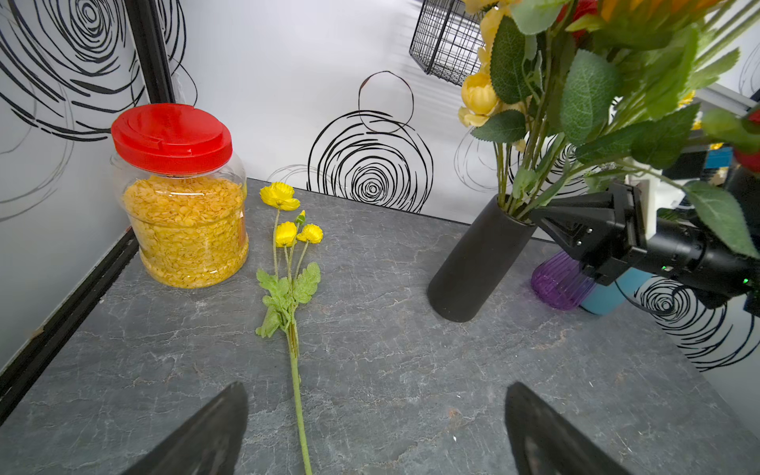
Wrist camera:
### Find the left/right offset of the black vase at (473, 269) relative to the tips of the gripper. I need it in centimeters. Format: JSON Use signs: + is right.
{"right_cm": 14.7}

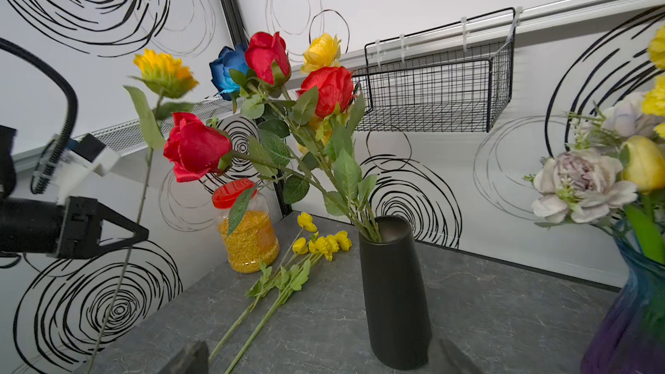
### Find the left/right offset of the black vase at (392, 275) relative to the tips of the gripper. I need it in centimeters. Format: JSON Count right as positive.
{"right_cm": 9.4}

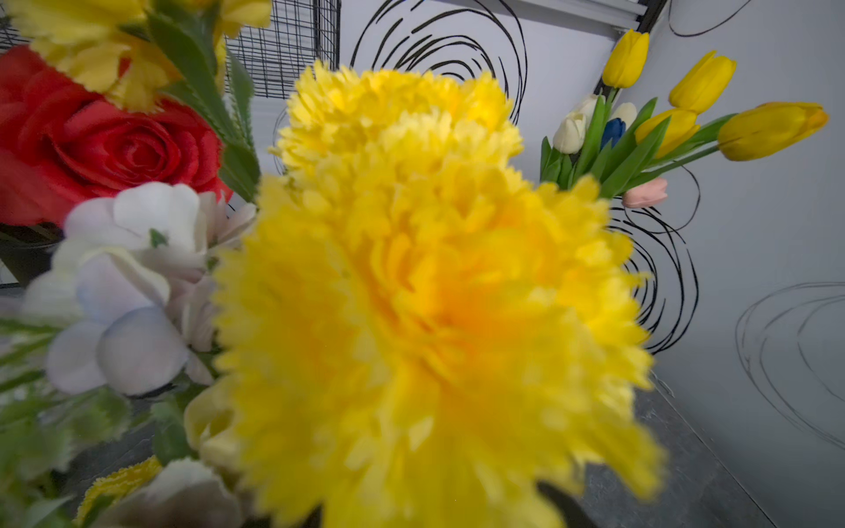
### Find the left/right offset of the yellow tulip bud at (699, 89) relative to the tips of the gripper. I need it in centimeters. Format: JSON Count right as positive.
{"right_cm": 24.6}

